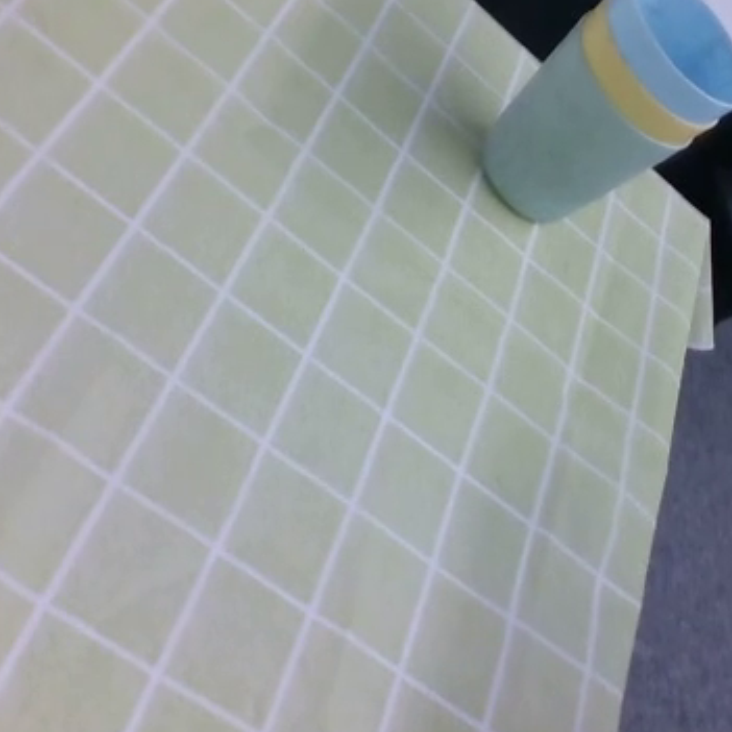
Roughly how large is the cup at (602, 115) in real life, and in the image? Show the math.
True size ~ 12.3 cm
Opposite edges: (507, 203), (713, 14)
Size in pixels = sqrt((713 - 507)**2 + (203 - 14)**2) = 280 px
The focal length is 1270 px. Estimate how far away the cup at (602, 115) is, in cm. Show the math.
Distance from the camera = focal length * true size / size in pixels = 1270 * 12.3 / 280 = 55.8 cm
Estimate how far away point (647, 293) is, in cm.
63.1
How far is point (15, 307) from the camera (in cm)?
38.0
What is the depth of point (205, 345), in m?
0.421
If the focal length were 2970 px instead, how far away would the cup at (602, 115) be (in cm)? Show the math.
Distance from the camera = focal length * true size / size in pixels = 2970 * 12.3 / 280 = 130.5 cm
